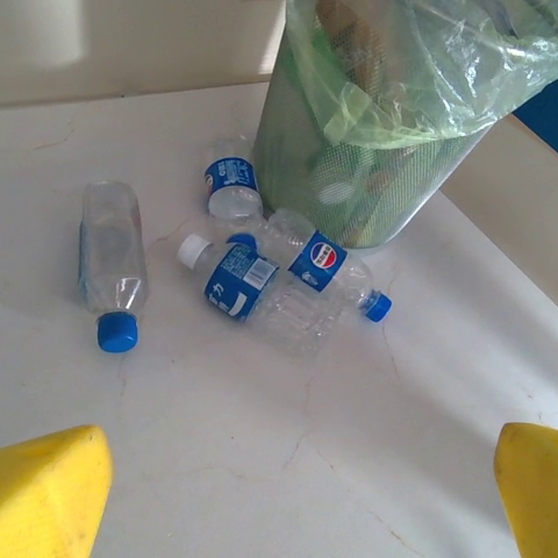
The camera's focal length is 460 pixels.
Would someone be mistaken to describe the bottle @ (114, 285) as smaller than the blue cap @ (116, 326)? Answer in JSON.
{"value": "yes"}
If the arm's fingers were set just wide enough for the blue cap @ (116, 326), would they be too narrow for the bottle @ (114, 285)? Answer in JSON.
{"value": "yes"}
